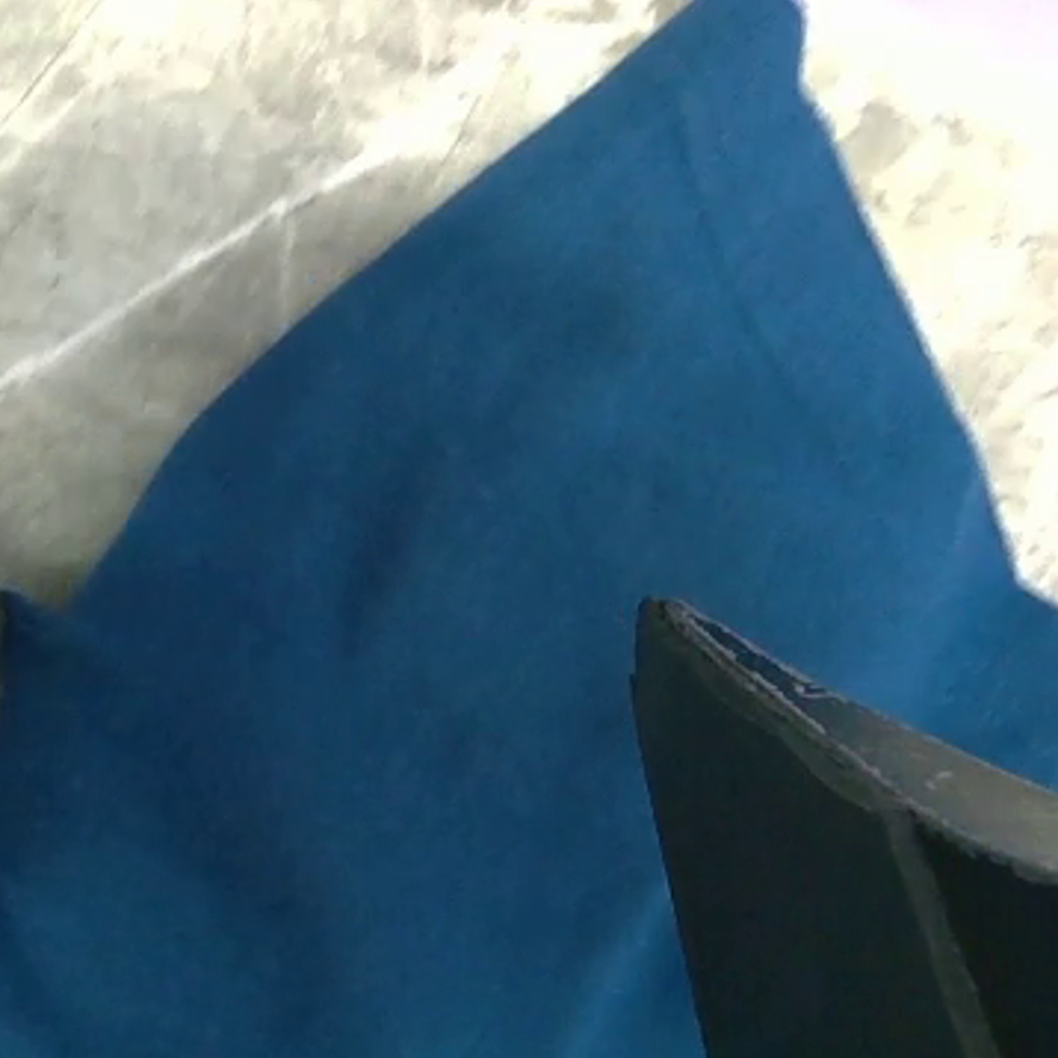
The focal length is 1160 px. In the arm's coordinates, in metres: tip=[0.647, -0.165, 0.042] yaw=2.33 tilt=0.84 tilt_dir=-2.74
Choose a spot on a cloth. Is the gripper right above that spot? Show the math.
Cloth: pixel (314, 908)
Going straight down, the gripper lands at: (273, 591)
Gap right in the image: about 0.007 m
Gap up in the image: about -0.049 m
Image right, in the arm's axes = (cos(yaw), sin(yaw)) = (cos(2.33), sin(2.33)) = (-0.688, 0.725)
Image up, in the arm's axes = (-sin(yaw), cos(yaw)) = (-0.725, -0.688)
Move = gap right * image right + gap up * image up = 0.007 * (-0.688, 0.725) + (-0.049) * (-0.725, -0.688) = (0.031, 0.039) m
Goal = tip + move = (0.647, -0.165) + (0.031, 0.039) = (0.678, -0.126) m
Distance to move = sqrt(0.031^2 + 0.039^2) = 0.050 m
Lined up (within 0.02 m)? 0.050 >= 0.02, so no
